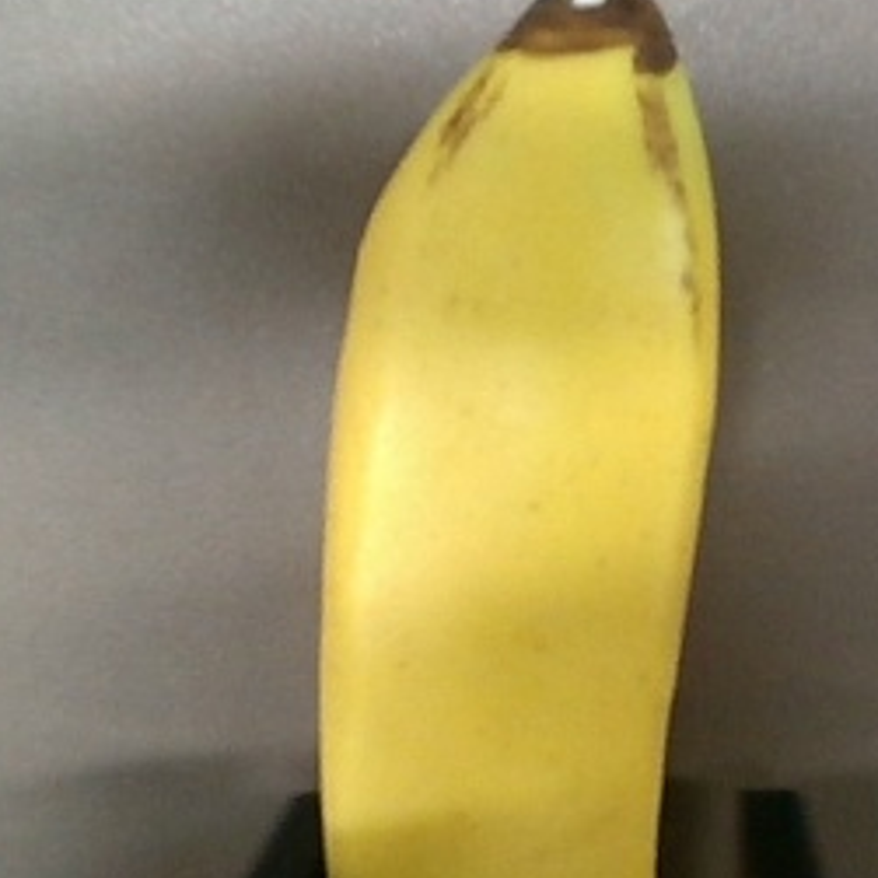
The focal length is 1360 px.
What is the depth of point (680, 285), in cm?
12.2
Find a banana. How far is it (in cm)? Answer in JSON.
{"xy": [526, 383], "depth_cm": 12.2}
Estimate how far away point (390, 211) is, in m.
0.125
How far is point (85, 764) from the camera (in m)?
0.160
